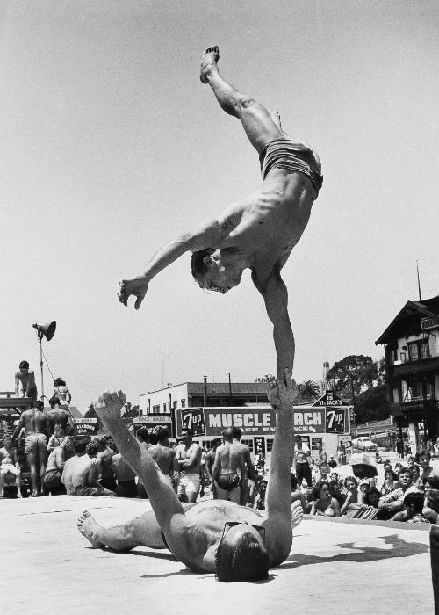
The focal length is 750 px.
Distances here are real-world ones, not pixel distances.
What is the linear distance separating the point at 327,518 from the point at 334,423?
54.9ft

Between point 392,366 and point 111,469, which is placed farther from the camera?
point 392,366

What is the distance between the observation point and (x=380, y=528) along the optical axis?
6.44m

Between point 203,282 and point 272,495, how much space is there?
5.81ft

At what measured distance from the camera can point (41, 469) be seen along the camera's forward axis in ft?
45.0

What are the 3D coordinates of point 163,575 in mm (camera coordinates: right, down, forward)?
(-346, 1667, 4656)

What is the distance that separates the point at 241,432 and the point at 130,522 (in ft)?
19.4

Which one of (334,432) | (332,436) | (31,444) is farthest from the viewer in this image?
(332,436)

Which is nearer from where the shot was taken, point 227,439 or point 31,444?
point 227,439

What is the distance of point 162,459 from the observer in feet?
36.0

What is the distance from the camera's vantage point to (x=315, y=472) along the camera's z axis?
25797mm

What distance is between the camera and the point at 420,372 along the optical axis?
69875mm

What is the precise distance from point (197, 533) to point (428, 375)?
67.4 m

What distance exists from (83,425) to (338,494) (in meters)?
12.7

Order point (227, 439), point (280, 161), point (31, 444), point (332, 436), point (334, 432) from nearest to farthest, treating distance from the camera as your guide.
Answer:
point (280, 161)
point (227, 439)
point (31, 444)
point (334, 432)
point (332, 436)

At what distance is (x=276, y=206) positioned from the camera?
5473 millimetres

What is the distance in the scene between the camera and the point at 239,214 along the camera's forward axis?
5469 mm

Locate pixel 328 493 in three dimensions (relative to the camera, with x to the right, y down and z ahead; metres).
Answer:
(1.95, 3.32, 13.40)

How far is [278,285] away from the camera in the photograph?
242 inches

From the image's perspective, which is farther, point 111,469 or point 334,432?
point 334,432

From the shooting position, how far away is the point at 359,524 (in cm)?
683

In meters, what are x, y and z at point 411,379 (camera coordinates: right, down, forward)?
(18.23, 6.80, 71.19)

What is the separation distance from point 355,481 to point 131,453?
413 inches
